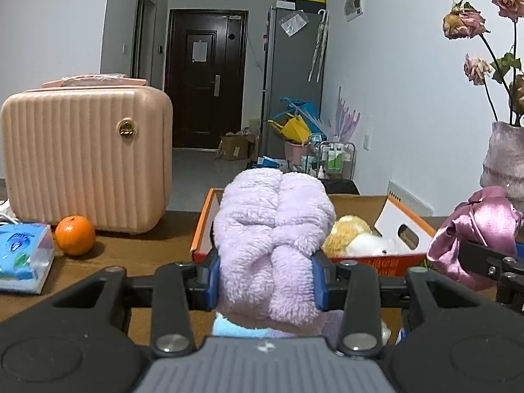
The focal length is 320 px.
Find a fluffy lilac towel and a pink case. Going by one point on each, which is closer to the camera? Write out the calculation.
Fluffy lilac towel: pixel (275, 217), depth ≈ 14.6 cm
Pink case: pixel (91, 151), depth ≈ 43.4 cm
Depths: 14.6 < 43.4
Answer: fluffy lilac towel
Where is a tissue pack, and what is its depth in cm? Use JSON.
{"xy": [5, 256], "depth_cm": 28.4}
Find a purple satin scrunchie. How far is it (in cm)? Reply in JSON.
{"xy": [489, 221], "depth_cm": 17.3}
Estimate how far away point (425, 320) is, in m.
0.065
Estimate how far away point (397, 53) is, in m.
1.495
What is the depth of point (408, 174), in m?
1.397
